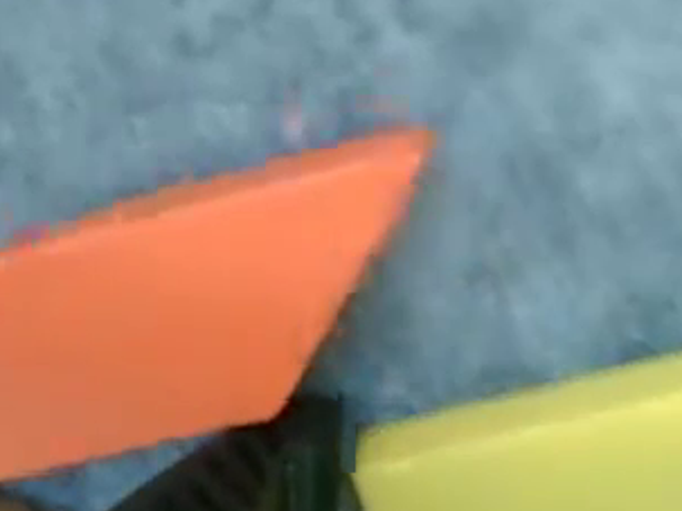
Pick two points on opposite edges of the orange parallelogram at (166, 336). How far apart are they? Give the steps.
Actual size ~ 2.6 cm
Edge pixels: (131, 199), (192, 434)
Size in the image = sqrt((192 - 131)**2 + (434 - 199)**2) = 243 px
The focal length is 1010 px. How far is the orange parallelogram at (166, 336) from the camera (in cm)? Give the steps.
Depth = focal length * actual size / size in the image = 1010 * 2.6 / 243 = 10.8 cm
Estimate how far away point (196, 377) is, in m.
0.105
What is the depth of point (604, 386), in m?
0.109
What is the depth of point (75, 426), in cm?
10.9
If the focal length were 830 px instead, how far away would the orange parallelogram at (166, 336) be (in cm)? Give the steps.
Depth = focal length * actual size / size in the image = 830 * 2.6 / 243 = 8.9 cm
